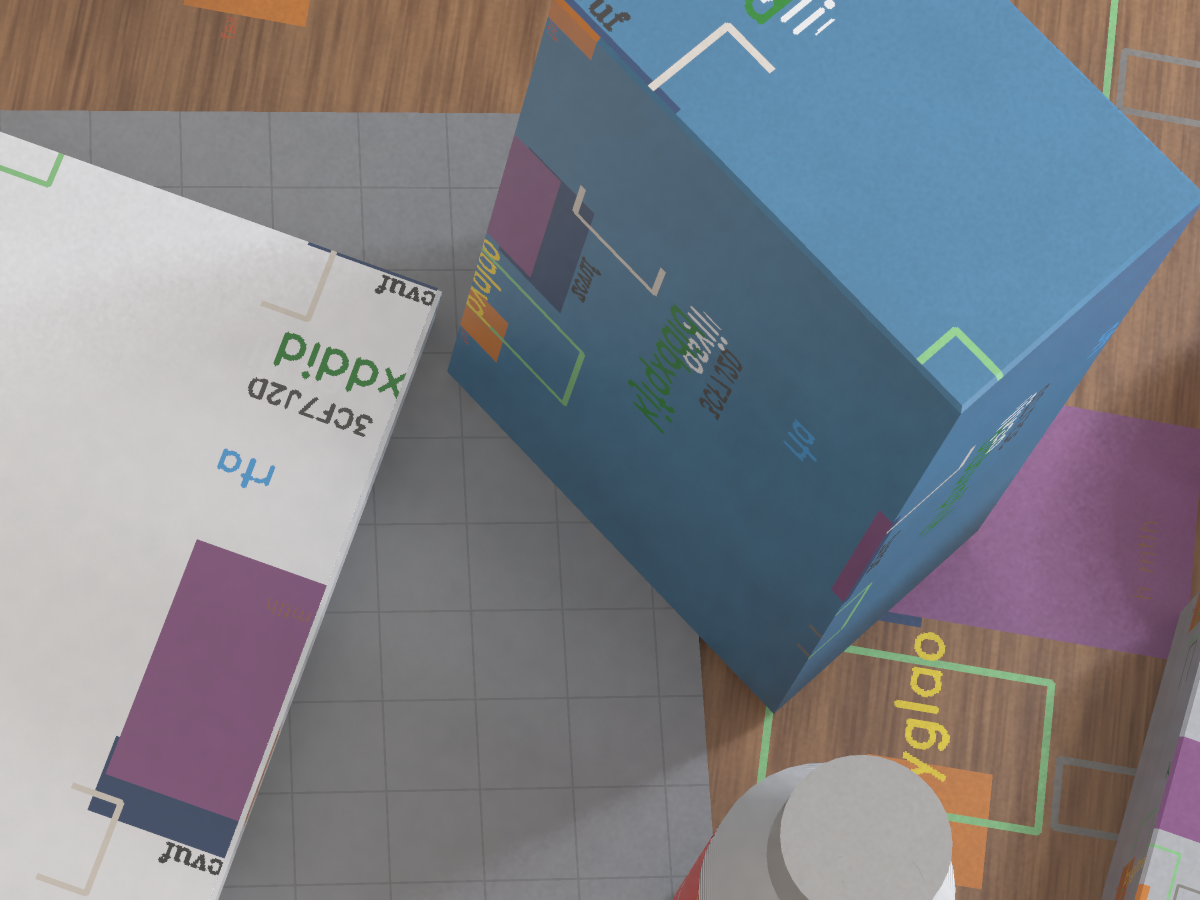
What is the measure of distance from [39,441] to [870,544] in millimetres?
175

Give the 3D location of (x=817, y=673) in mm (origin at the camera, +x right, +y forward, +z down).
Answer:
(43, 800, 44)

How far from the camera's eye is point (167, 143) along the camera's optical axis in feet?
2.701

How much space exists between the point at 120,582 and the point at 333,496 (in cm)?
4.5

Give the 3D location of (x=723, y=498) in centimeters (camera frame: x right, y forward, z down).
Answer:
(2.3, 74.4, 0.9)

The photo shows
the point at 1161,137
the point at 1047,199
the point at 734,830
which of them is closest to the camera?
the point at 1047,199

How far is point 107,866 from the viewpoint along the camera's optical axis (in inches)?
29.68

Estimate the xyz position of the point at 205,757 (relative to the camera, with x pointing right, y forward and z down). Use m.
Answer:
(-0.075, 0.764, 0.058)

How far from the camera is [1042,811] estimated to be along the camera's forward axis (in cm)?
80.2

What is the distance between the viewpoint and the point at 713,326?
0.696 metres

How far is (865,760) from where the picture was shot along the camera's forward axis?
692 millimetres

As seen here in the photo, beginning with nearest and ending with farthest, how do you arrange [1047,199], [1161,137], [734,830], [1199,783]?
[1047,199] → [734,830] → [1199,783] → [1161,137]

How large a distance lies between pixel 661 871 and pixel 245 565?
100 mm

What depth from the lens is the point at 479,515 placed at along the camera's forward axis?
80.5 cm

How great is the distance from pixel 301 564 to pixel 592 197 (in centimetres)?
11.8

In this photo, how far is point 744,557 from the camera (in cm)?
75.5

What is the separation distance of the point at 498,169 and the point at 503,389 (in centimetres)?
5.9

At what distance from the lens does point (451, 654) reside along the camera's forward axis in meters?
0.794

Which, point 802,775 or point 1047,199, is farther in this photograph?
point 802,775

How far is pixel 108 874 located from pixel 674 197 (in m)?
0.179

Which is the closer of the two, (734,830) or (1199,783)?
(734,830)

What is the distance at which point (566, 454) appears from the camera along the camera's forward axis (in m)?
0.792
